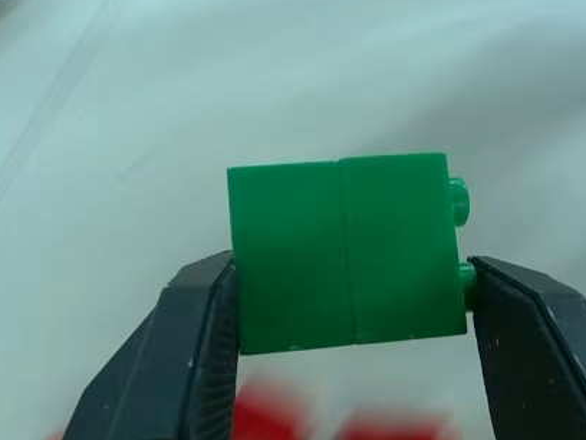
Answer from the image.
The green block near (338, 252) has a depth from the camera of 0.096 m.
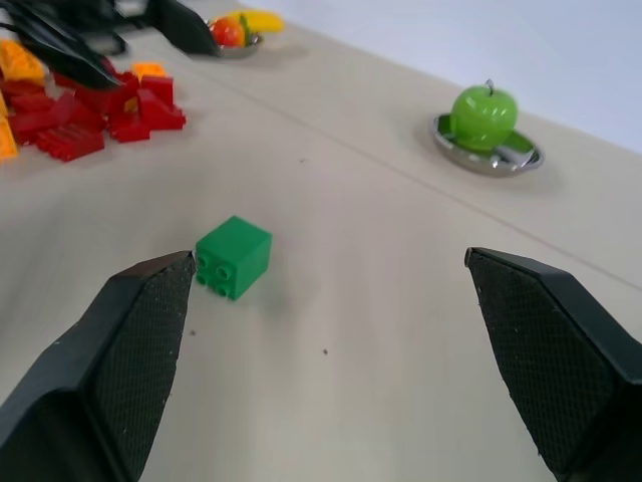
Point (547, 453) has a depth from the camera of 0.070 m.
